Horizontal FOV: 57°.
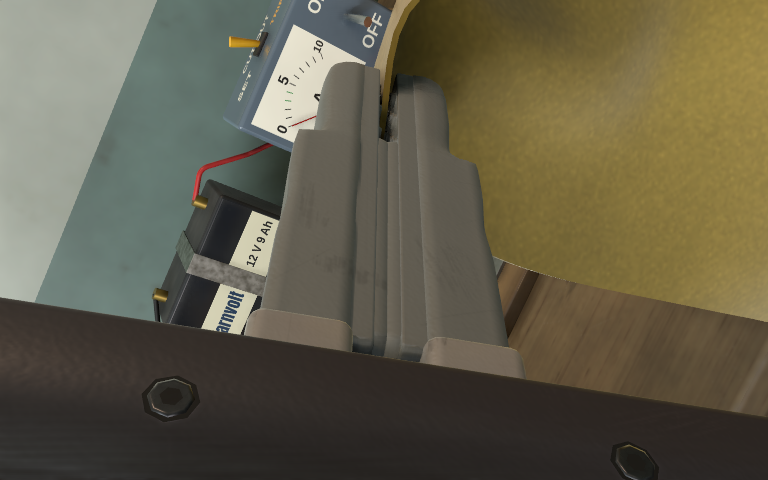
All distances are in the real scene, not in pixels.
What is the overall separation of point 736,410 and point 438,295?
10.17 inches

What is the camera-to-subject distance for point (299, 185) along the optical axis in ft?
0.345

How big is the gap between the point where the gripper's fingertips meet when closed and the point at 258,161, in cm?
68.9

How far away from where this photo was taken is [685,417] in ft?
0.238

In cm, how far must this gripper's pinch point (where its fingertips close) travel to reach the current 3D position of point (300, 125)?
51.3

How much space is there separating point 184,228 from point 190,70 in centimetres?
17.8

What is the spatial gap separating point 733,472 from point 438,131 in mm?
77

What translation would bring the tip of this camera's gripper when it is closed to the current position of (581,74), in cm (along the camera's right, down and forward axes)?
(5.8, -2.2, 4.6)

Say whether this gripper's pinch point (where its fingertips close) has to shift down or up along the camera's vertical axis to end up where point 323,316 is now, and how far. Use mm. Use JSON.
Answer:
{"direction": "down", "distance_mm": 34}

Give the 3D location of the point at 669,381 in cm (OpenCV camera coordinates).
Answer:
(13.3, 6.6, 32.8)

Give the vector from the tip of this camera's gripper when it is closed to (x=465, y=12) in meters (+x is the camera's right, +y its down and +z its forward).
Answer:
(0.022, -0.032, 0.022)

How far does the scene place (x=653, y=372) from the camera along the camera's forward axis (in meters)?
0.337

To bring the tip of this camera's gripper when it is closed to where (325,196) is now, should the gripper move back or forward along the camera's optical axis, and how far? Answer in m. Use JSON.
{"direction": "back", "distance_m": 0.047}

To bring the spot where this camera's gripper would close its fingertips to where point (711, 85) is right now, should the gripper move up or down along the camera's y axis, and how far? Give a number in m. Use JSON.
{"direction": "up", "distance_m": 0.025}

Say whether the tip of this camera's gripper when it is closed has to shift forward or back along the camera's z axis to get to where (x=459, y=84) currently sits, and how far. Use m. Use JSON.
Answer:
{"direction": "forward", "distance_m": 0.032}

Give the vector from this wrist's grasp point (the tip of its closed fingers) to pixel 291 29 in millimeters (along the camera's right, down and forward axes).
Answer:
(-80, -163, 473)

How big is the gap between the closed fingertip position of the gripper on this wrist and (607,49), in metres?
0.088

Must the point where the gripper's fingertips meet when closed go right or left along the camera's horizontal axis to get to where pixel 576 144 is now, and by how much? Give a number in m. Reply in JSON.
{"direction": "right", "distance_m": 0.061}

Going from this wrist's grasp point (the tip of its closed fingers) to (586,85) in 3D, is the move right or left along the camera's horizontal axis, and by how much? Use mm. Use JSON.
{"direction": "right", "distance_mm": 60}

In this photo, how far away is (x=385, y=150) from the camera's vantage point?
0.120 meters
